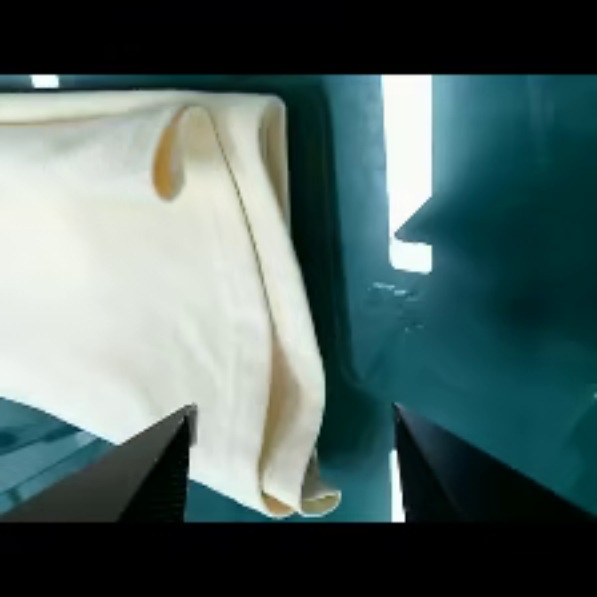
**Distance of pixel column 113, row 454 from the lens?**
~0.132 m

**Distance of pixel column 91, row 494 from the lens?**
~0.112 m

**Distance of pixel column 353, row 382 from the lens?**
~0.228 m

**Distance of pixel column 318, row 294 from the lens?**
~0.217 m

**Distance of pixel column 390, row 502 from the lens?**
~0.249 m

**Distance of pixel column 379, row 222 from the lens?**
~0.191 m

